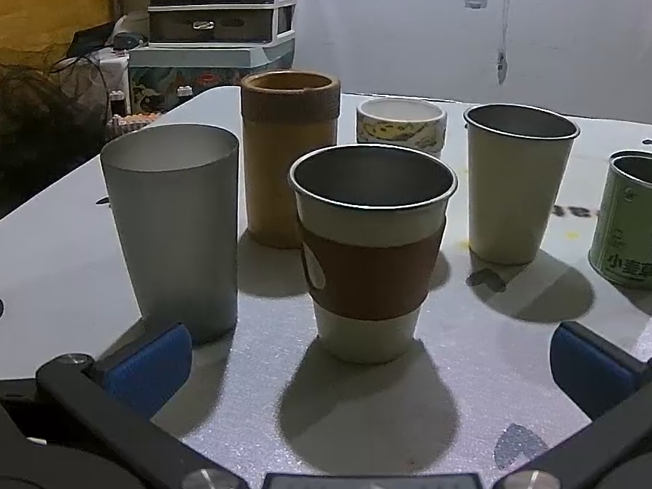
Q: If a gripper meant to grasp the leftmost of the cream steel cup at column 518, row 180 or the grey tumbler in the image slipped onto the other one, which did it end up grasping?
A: the cream steel cup
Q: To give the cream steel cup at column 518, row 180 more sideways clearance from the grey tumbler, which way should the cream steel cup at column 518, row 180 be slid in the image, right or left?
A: right
